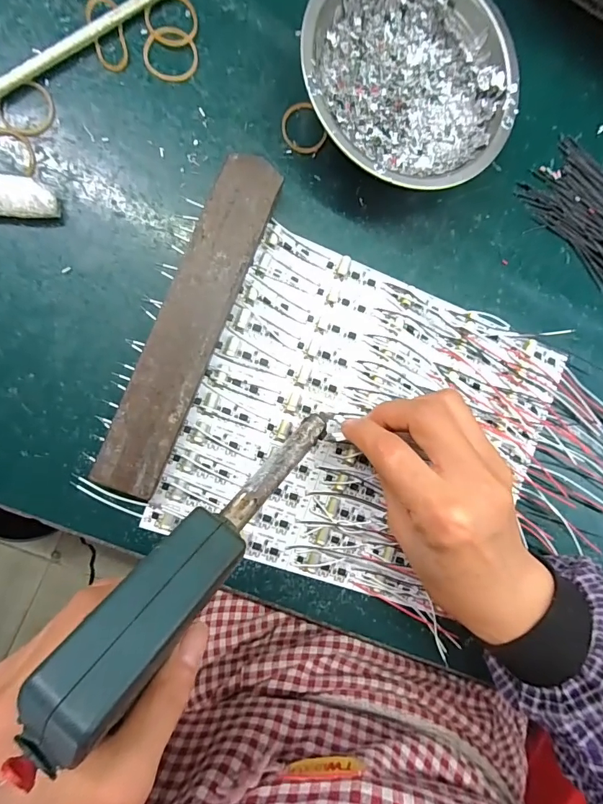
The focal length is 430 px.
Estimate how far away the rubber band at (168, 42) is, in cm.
24.4
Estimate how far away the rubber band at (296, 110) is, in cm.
26.0
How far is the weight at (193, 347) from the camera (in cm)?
24.4
